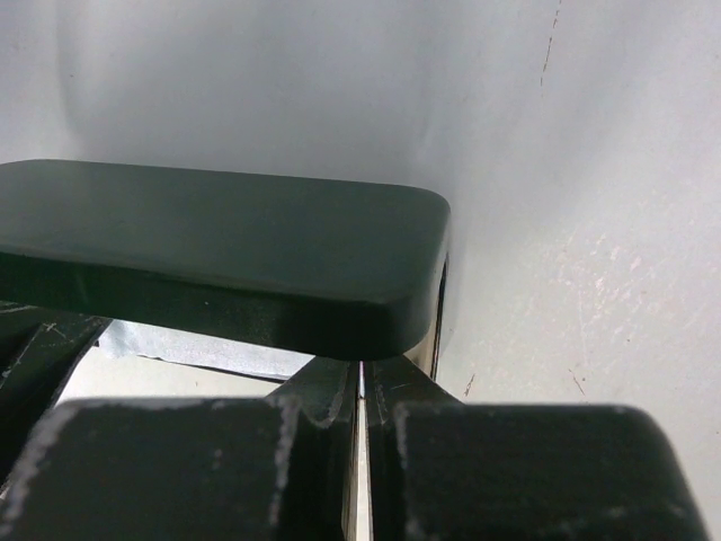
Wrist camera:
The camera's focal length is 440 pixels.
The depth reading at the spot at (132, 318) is 9.4 cm.
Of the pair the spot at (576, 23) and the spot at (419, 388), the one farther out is the spot at (576, 23).
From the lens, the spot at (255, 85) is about 15.4 cm away.
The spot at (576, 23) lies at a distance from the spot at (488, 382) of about 12.3 cm.
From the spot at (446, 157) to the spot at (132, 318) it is 10.4 cm.
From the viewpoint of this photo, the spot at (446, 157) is 14.5 cm away.
